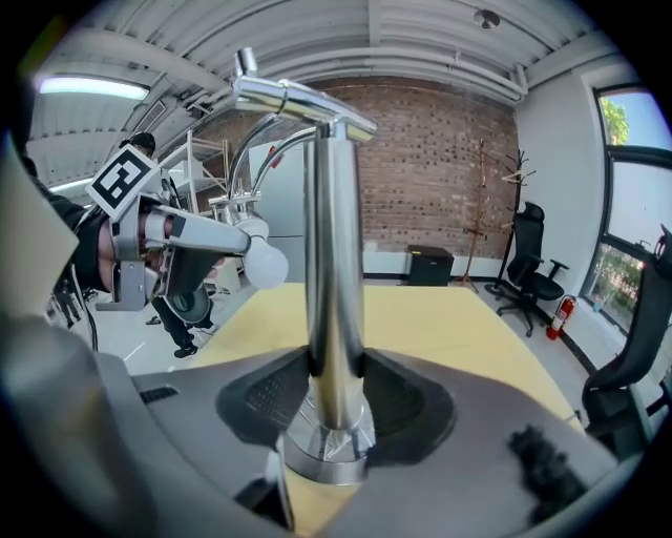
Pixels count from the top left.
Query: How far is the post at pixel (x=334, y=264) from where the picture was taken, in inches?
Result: 2.9 in or so.
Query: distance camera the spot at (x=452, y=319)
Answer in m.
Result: The camera is 0.295 m from the spot at (x=452, y=319).
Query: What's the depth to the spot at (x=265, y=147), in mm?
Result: It's roughly 1081 mm from the lens.
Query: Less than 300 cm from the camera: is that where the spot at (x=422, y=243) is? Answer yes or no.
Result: yes
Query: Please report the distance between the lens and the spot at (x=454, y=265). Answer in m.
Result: 1.854 m, roughly.
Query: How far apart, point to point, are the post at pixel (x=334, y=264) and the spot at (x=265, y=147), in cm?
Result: ~158.7 cm
